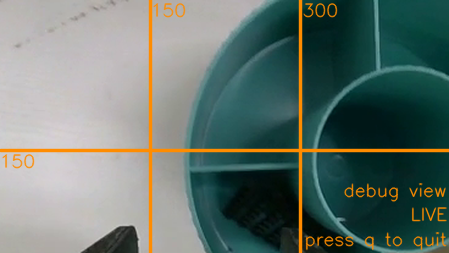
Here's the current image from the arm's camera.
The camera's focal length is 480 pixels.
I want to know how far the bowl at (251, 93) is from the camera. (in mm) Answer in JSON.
{"answer_mm": 242}
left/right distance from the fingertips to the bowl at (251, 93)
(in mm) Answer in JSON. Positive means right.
{"right_mm": 20}
